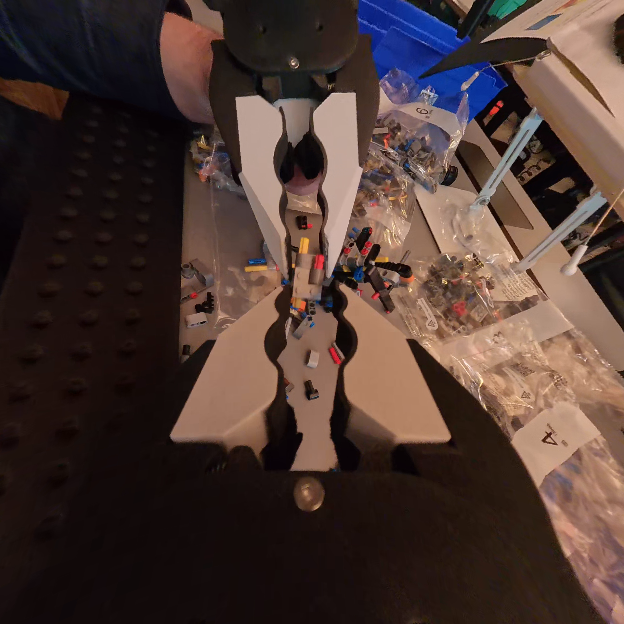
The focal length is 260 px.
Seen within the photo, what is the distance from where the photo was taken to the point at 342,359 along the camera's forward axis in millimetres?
235

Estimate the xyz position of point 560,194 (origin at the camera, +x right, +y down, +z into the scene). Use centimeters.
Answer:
(161.6, -76.4, 170.2)

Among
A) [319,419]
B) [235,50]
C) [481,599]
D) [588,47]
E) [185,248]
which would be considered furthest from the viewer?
[588,47]

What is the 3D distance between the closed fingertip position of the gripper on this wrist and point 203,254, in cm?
13.6

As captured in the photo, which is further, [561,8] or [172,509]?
[561,8]

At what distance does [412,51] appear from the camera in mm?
450

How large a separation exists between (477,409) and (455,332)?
253 millimetres

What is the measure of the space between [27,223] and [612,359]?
69.3 cm

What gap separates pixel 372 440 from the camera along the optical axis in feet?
0.223

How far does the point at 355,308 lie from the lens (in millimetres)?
111

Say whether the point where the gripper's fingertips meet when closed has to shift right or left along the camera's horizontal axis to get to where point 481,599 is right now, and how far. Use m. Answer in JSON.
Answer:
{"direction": "right", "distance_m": 0.024}

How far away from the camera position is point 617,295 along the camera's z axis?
0.952 meters

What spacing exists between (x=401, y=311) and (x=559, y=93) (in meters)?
0.272

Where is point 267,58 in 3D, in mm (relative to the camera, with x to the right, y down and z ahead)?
(-24, -134, 139)

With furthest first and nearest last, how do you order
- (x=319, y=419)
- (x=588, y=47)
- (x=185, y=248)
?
(x=588, y=47) → (x=185, y=248) → (x=319, y=419)

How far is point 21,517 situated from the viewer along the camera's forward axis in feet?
0.400

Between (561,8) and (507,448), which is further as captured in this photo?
(561,8)

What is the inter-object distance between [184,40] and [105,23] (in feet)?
0.189

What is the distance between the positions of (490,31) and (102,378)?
672 mm

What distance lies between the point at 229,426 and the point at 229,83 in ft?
0.570

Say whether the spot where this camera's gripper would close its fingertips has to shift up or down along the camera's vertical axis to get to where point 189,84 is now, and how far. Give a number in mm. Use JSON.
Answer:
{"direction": "up", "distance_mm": 176}

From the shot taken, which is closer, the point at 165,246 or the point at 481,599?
the point at 481,599

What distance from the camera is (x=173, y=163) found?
0.825 feet

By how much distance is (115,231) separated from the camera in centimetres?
19.8

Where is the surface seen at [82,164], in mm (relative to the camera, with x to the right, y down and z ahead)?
(-188, -120, 214)

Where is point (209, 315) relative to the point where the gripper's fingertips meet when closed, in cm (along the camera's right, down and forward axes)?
(-8.5, 1.8, 6.3)

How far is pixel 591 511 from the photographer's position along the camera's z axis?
0.229 m
